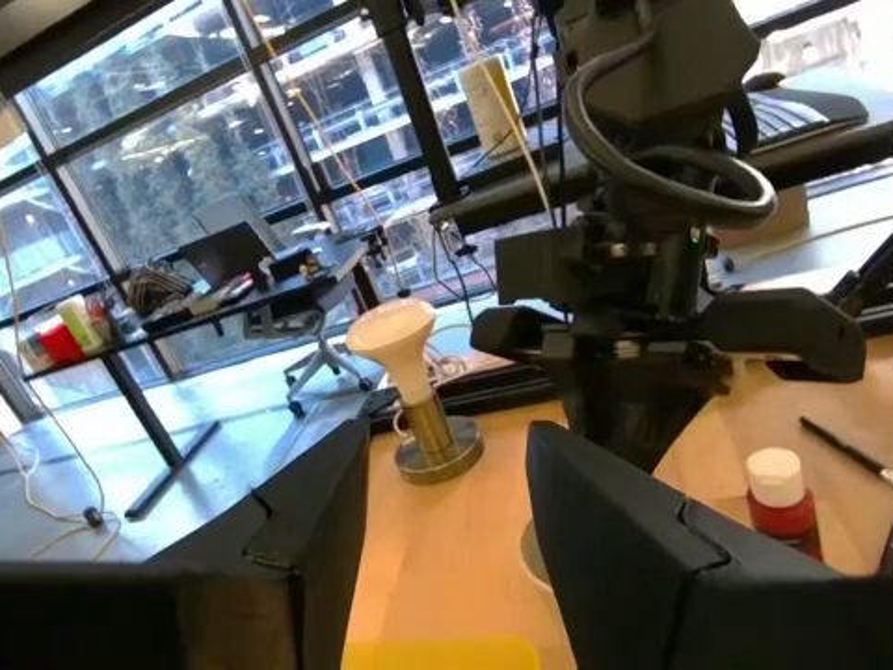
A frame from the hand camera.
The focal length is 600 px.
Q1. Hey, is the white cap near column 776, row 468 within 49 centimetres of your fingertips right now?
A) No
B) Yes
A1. B)

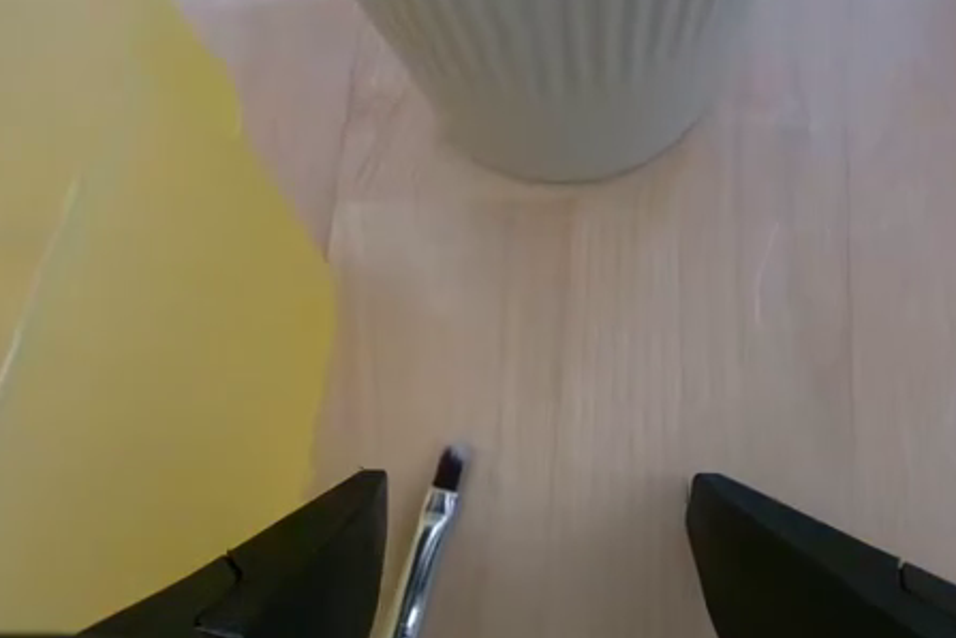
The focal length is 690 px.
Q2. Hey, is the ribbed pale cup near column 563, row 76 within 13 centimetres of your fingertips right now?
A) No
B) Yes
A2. B)

